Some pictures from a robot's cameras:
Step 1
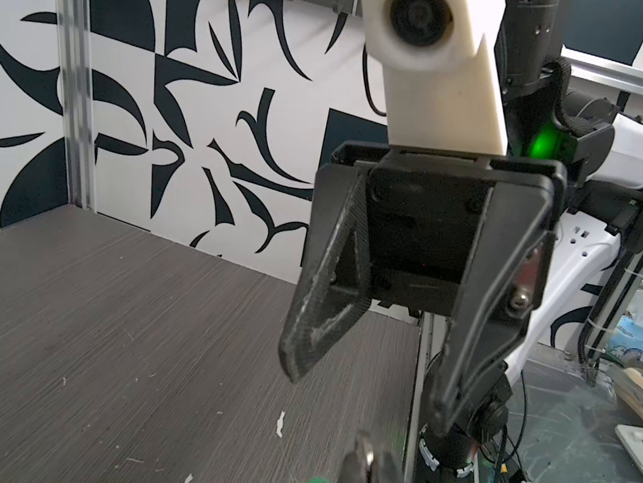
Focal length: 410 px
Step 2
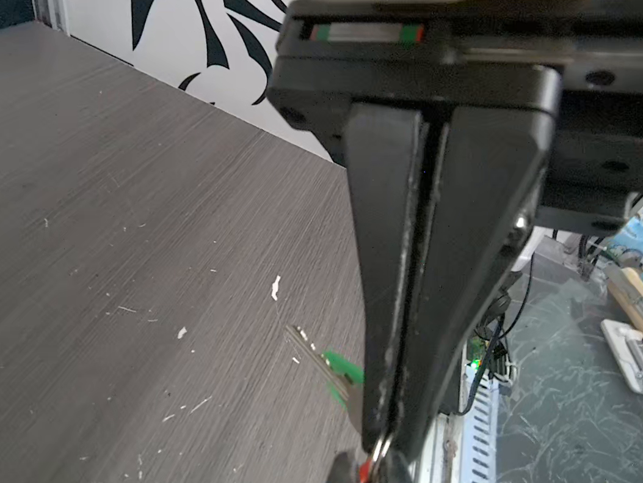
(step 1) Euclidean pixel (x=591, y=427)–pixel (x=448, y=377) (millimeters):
622
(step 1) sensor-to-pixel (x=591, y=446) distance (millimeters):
528
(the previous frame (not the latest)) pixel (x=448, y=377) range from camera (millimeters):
109
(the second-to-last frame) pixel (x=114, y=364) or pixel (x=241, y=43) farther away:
pixel (x=241, y=43)
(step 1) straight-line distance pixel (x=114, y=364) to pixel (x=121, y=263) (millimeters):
225
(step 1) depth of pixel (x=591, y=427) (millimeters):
561
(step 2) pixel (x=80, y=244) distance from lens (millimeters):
463
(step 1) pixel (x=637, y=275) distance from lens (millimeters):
608
